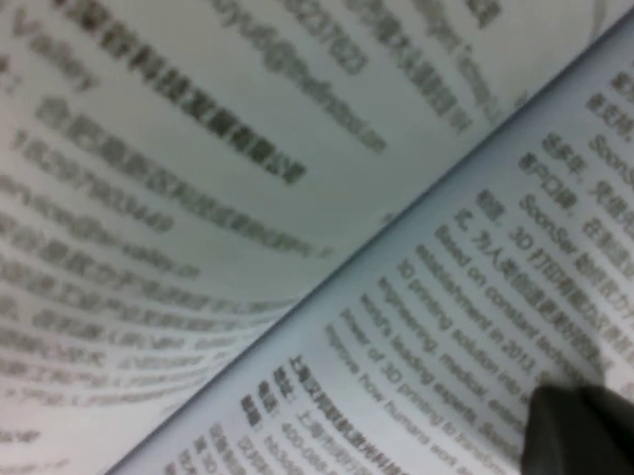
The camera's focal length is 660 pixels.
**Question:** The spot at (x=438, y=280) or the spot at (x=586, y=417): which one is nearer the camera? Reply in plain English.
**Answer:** In the depth comparison of the spot at (x=438, y=280) and the spot at (x=586, y=417), the closer one is the spot at (x=586, y=417).

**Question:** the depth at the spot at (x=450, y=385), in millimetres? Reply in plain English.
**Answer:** The spot at (x=450, y=385) has a depth from the camera of 120 millimetres.

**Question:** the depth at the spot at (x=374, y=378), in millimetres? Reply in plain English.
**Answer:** The depth of the spot at (x=374, y=378) is 122 millimetres.

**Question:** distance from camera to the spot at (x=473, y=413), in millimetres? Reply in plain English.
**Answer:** The camera's distance to the spot at (x=473, y=413) comes out to 119 millimetres.

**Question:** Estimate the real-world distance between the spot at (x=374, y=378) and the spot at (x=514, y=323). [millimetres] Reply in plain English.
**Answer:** In the real scene, the spot at (x=374, y=378) and the spot at (x=514, y=323) are separated by 27 millimetres, point to point.

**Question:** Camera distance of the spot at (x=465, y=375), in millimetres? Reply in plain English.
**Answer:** Measured from the camera, the spot at (x=465, y=375) is 120 millimetres away.

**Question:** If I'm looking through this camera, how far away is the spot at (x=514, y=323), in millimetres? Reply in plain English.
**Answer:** The spot at (x=514, y=323) appears at a camera distance of 120 millimetres.

